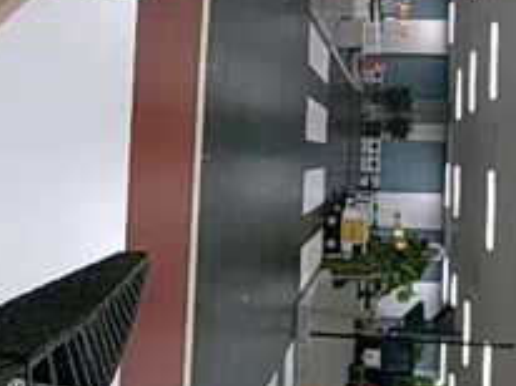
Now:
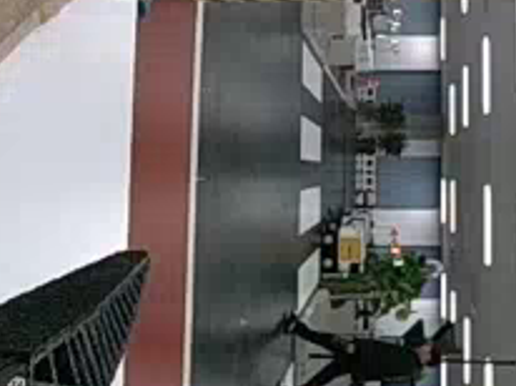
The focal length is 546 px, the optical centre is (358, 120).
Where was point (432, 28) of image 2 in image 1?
[441, 12]
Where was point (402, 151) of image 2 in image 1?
[407, 135]
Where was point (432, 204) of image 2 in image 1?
[436, 188]
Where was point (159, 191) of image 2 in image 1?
[163, 167]
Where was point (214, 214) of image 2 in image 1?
[218, 191]
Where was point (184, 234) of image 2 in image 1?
[188, 210]
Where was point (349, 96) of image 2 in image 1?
[356, 78]
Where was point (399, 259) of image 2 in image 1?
[402, 241]
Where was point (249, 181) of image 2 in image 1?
[253, 160]
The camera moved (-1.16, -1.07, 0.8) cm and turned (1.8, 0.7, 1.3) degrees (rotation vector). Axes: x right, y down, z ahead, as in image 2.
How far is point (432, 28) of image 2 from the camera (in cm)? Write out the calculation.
Same point in image 1: (441, 12)
Lens distortion: small
With the camera's turn undone = (441, 12) rotated by (-1.8, -0.7, -1.3) degrees = (431, 28)
Shift in x = 431 − 432 = -1 px, too small to triangulate
Depth by eye ≈ 1147.3 cm
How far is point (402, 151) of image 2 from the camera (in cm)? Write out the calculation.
Same point in image 1: (407, 135)
Lens distortion: small
With the camera's turn undone = (407, 135) rotated by (-1.8, -0.7, -1.3) degrees = (401, 151)
Shift in x = 401 − 402 = -1 px, too small to triangulate
Depth by eye ≈ 1160.4 cm
